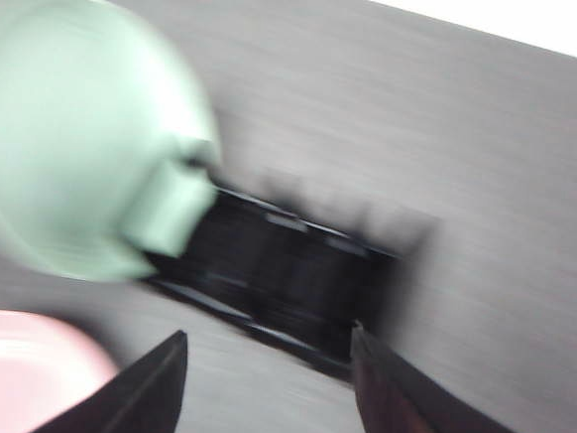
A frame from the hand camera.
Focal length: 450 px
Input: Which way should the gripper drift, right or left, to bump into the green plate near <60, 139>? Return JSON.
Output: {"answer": "left"}
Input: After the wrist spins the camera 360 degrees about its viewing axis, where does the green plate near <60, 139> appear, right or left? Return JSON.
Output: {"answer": "left"}
